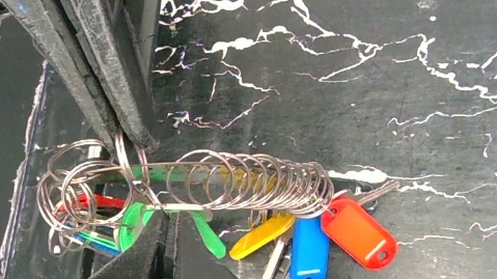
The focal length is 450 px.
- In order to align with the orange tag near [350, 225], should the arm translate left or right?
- My answer: right.
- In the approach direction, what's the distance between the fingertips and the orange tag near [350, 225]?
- Around 3.6 centimeters forward.
